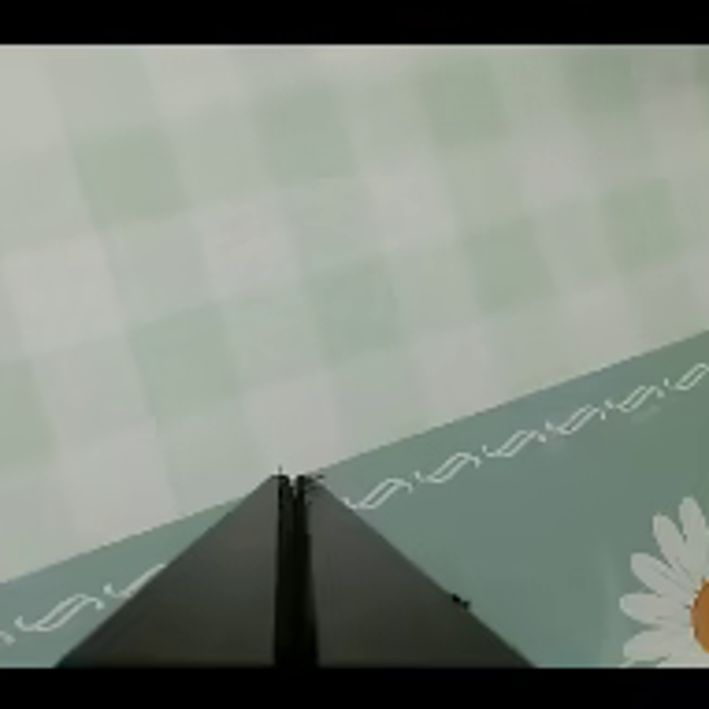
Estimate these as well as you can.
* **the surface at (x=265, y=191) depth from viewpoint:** 0.38 m
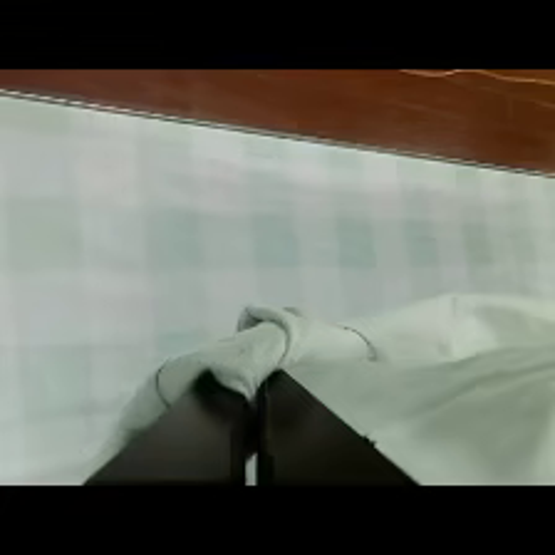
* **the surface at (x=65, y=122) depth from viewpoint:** 0.33 m
